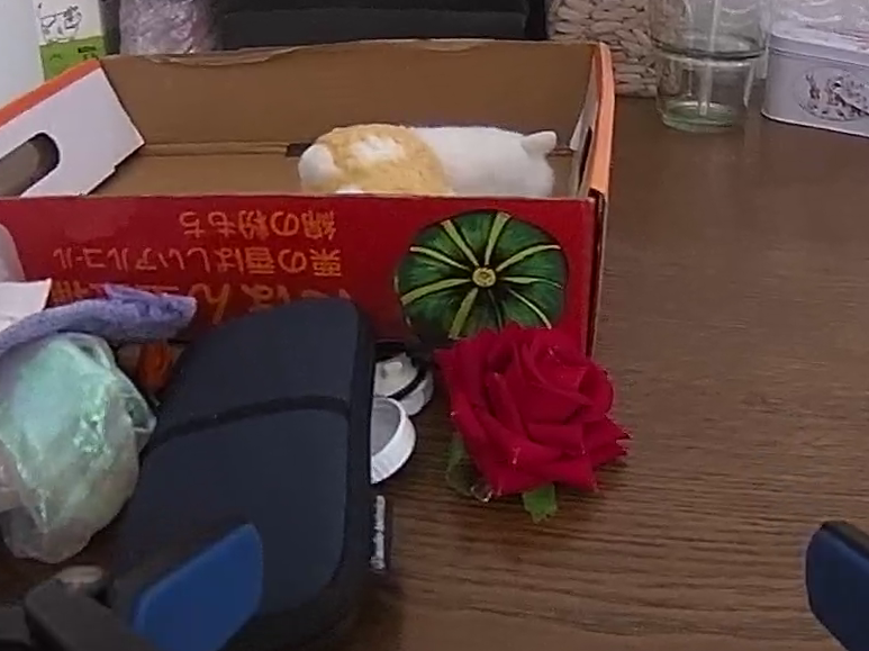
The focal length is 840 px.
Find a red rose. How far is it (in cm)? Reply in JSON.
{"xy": [527, 409], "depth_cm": 24.9}
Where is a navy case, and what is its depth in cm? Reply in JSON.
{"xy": [265, 449], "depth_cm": 21.0}
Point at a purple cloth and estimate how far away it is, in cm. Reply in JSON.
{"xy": [6, 360], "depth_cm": 20.5}
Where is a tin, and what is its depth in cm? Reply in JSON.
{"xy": [839, 78], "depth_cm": 54.5}
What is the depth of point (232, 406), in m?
0.228
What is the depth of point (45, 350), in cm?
21.3
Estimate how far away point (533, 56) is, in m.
0.466
